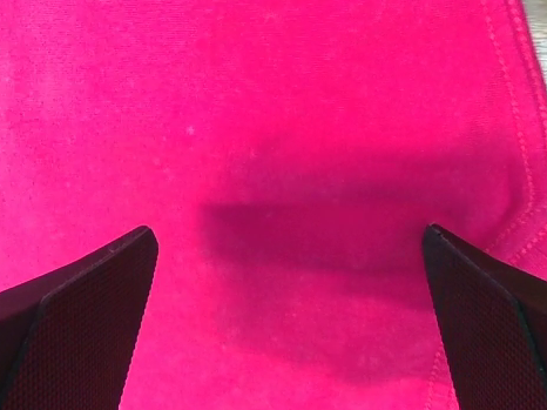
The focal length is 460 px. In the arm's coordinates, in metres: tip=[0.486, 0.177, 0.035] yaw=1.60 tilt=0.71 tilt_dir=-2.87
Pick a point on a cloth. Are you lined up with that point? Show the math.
Cloth: at (284, 79)
Going straight down, the gripper lands at: (294, 225)
Error right in the image ≈ -0.003 m
Error up in the image ≈ 0.050 m
Image right, in the arm's axes = (cos(yaw), sin(yaw)) = (cos(1.60), sin(1.60)) = (-0.029, 1.000)
Image up, in the arm's axes = (-sin(yaw), cos(yaw)) = (-1.000, -0.029)
Move = error right × image right + error up × image up = -0.003 × (-0.029, 1.000) + 0.050 × (-1.000, -0.029) = (-0.050, -0.004) m
New position = tip + move = (0.486, 0.177) + (-0.050, -0.004) = (0.436, 0.173) m
Distance to move = √((-0.050)² + (-0.004)²) = 0.050 m
Lined up (within 0.02 m)? 0.050 ≥ 0.02, so no
